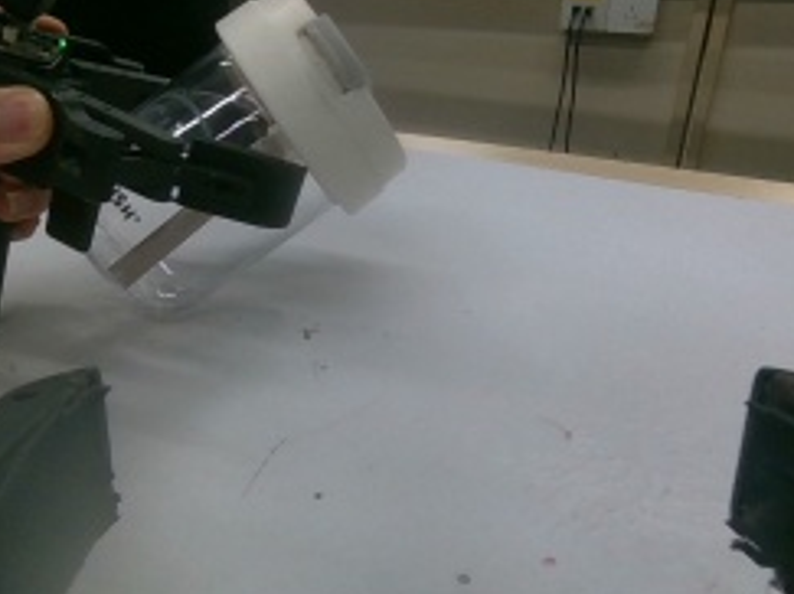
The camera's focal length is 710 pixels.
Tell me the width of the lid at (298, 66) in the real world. 3.5 cm
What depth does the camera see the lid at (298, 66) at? 23.3 cm
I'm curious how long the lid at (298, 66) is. 7.6 cm
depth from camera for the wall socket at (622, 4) 131.6 cm
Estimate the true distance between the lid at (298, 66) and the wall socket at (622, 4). 132.0 cm
